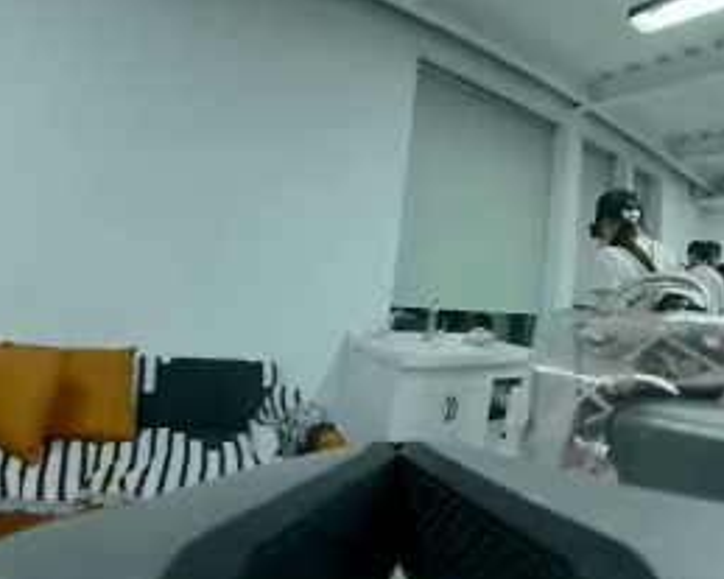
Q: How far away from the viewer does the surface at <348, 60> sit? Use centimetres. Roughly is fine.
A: It's 203 cm away.
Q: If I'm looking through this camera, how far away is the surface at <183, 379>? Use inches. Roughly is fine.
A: About 69 in from the camera.
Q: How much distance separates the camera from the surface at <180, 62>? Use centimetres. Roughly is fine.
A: The surface at <180, 62> sits about 166 cm away.
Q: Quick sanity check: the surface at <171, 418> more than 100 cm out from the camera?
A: Yes.
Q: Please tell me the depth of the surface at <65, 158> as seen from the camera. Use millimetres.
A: Looks like 1494 mm.
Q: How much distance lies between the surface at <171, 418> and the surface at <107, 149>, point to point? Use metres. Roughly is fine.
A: Close to 1.14 m.
